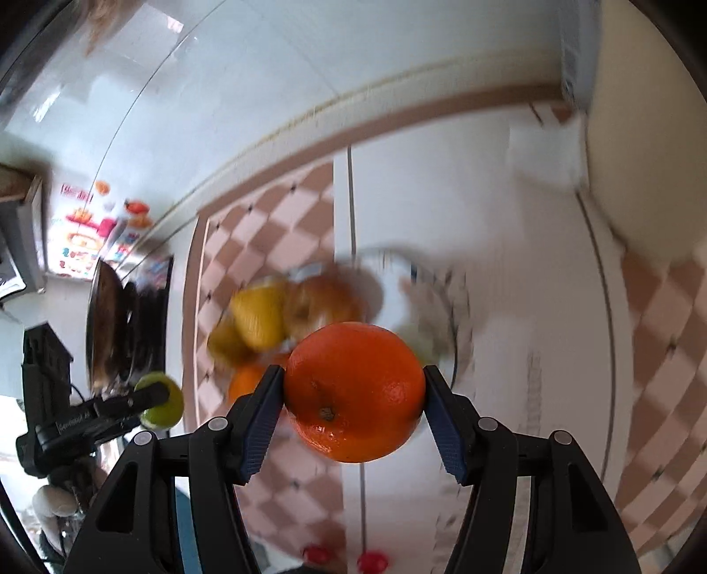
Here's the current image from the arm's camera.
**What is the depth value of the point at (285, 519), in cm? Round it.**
About 24 centimeters

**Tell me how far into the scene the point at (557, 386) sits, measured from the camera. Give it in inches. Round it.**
About 6 inches

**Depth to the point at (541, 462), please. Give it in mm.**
About 55 millimeters

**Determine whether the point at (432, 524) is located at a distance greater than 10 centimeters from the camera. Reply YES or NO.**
YES

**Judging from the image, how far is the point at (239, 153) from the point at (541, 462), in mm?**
About 443 millimeters

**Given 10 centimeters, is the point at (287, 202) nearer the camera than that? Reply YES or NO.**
NO

